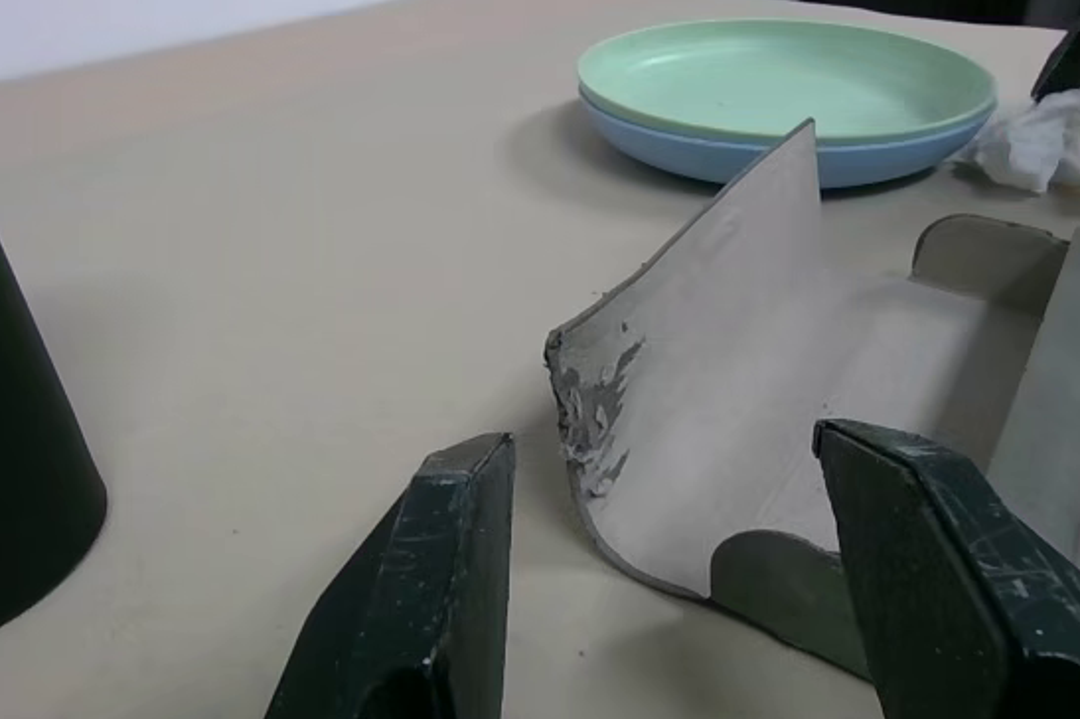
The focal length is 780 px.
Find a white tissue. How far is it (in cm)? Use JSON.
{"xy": [1059, 141], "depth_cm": 29.2}
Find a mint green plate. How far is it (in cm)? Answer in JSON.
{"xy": [889, 85], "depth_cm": 39.3}
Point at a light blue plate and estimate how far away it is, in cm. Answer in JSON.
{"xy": [713, 160], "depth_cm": 29.4}
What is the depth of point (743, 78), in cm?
41.9
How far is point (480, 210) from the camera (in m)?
0.308
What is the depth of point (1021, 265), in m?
0.222
